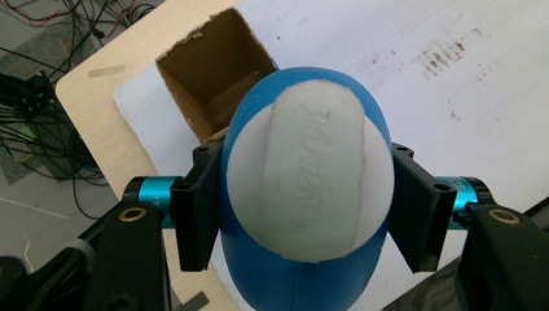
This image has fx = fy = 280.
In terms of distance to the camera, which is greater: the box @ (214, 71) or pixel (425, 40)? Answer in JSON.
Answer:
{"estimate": "pixel (425, 40)"}
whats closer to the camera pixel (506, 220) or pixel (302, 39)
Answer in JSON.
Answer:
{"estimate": "pixel (506, 220)"}
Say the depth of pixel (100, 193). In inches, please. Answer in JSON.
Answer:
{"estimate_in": 48}
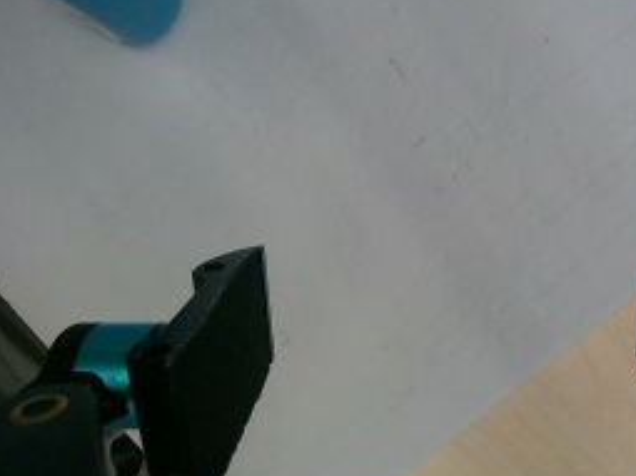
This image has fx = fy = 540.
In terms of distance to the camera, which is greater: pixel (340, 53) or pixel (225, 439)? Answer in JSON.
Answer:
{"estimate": "pixel (340, 53)"}
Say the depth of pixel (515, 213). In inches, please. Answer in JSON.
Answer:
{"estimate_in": 11}
